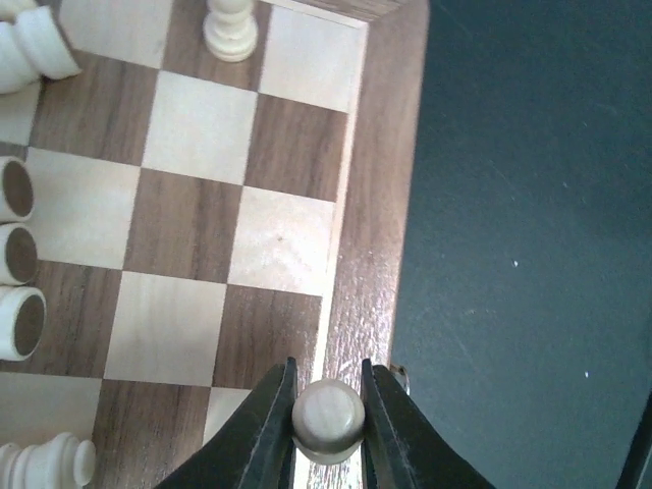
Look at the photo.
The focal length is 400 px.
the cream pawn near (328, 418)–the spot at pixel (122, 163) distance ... 0.094 m
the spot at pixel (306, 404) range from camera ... 0.070 m
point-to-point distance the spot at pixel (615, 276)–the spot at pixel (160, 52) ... 0.210 m
